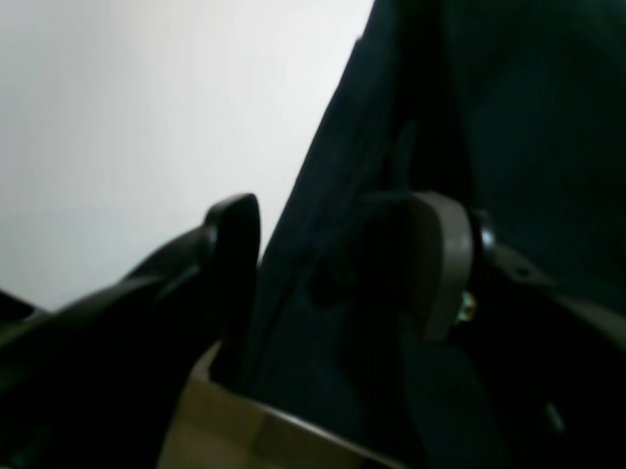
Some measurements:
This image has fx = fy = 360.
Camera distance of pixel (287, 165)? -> 0.158 metres
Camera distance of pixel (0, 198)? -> 0.172 metres
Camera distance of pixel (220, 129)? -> 0.163 metres
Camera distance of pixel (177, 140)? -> 0.165 metres
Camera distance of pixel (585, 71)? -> 0.151 metres
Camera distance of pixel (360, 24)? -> 0.160 metres
